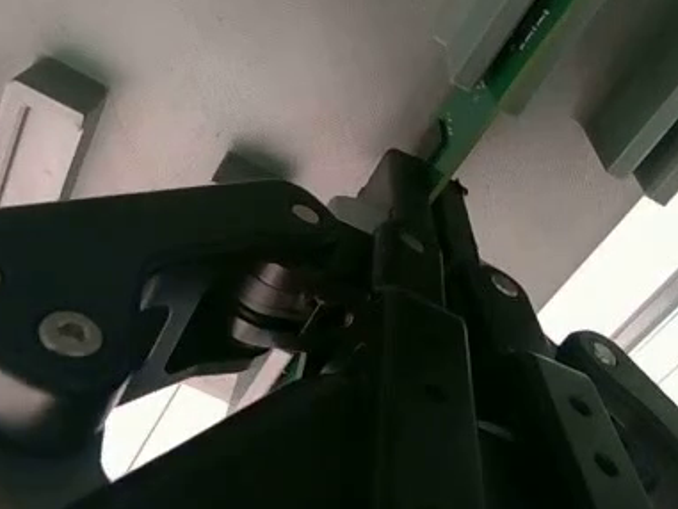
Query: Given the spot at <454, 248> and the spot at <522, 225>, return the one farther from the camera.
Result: The spot at <522, 225>
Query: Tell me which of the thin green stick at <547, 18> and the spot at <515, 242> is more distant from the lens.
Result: The spot at <515, 242>
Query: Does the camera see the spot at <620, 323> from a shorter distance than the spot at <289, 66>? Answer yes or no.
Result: No
